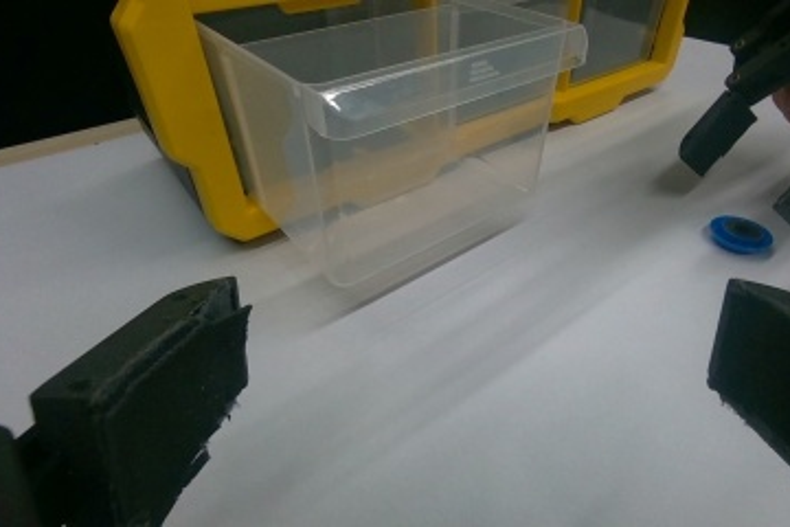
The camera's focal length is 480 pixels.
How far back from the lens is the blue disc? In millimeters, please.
242
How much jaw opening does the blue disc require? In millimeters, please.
30
